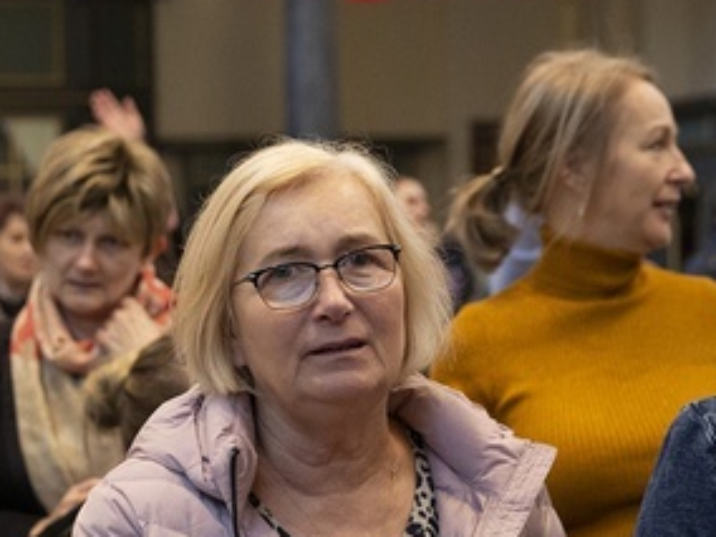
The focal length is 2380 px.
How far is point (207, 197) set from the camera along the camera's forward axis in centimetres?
289

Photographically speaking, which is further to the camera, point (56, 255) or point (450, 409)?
point (56, 255)

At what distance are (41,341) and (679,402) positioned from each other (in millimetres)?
1385

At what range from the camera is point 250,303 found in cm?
276

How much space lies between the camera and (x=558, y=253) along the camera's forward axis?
12.4 feet

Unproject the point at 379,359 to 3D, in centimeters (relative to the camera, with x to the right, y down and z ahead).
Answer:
(2, 10, 274)

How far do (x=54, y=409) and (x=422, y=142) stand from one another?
14992mm

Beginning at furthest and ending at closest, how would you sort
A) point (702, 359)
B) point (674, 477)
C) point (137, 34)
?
point (137, 34)
point (702, 359)
point (674, 477)

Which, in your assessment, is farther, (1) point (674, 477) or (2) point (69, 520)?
(2) point (69, 520)

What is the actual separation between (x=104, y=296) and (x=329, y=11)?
10322mm

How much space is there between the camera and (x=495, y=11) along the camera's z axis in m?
19.4

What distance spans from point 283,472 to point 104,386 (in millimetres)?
1309

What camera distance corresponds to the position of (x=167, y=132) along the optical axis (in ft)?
60.7

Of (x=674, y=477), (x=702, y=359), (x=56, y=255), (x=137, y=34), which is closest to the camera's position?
(x=674, y=477)

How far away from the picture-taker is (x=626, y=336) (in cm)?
373

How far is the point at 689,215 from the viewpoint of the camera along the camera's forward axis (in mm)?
17234

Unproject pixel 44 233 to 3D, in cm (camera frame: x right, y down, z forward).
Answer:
(-61, -7, 460)

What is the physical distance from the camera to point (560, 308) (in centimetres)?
375

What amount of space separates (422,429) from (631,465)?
0.73 m

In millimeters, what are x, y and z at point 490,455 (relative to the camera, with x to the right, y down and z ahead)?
(155, 218, 2793)

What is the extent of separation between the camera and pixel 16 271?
799 cm

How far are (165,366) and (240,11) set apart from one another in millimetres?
15029

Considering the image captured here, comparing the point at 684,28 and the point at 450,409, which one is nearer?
the point at 450,409
